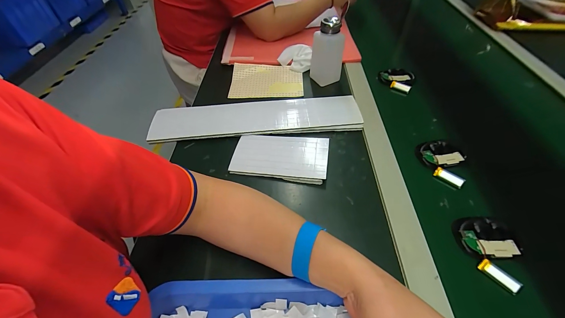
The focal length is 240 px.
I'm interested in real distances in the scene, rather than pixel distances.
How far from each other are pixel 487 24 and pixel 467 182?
2.309 ft

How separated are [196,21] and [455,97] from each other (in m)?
0.96

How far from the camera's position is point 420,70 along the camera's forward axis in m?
1.01

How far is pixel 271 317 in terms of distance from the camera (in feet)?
0.88

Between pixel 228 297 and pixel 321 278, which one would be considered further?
pixel 228 297

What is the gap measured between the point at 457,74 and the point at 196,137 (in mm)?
953

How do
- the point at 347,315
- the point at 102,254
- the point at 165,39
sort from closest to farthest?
the point at 102,254, the point at 347,315, the point at 165,39

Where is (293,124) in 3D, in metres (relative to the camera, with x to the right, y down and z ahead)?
(0.021, -0.067, 0.462)

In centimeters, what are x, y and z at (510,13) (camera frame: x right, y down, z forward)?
(67.0, -42.7, 70.8)

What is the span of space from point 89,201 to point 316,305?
0.802 feet

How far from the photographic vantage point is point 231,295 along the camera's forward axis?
26.7 centimetres

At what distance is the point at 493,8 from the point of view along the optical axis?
29.81 inches

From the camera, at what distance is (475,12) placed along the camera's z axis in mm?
816

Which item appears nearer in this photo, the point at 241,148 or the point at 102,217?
the point at 102,217

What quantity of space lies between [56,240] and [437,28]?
1.31 m

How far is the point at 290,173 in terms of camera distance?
1.289 ft

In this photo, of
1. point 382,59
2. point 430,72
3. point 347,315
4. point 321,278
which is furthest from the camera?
point 382,59

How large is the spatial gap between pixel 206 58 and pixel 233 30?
12.8 centimetres

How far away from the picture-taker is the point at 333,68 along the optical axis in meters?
0.53

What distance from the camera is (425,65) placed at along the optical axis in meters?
0.99

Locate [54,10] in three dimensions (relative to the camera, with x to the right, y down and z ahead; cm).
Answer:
(-177.7, -115.7, 187.8)

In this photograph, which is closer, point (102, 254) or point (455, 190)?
point (102, 254)

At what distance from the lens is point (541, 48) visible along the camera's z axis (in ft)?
3.86
